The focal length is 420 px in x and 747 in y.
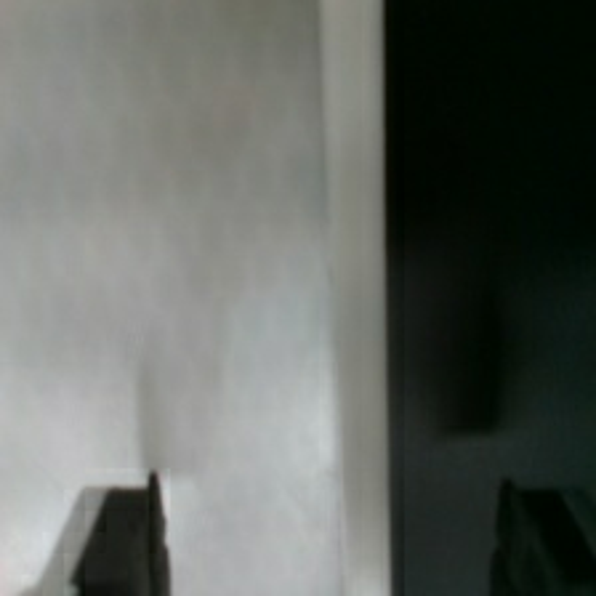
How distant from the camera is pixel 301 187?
9.4cm

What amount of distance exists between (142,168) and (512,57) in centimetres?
8.0

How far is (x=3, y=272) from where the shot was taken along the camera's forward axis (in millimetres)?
97

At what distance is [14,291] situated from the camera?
0.10 meters

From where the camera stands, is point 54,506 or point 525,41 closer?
point 525,41

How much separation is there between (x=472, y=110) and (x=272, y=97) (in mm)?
42

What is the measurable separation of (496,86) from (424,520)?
0.202 ft

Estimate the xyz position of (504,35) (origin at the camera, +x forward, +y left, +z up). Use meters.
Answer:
(0.086, -0.041, 0.029)

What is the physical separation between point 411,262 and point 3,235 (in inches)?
3.64

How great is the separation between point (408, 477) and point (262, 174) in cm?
5.6

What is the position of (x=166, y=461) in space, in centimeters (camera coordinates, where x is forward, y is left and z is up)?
(10.7, 3.5, -2.4)

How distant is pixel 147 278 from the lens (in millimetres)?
98

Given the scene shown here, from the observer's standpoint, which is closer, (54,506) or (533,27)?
(533,27)

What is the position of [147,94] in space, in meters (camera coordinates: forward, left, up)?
(0.090, 0.033, 0.024)

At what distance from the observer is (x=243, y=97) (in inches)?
3.54

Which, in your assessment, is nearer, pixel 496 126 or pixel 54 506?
pixel 496 126

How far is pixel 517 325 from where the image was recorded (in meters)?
0.10

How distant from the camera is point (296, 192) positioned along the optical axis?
0.09 meters

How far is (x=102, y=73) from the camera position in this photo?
89mm

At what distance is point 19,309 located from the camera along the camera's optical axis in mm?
99
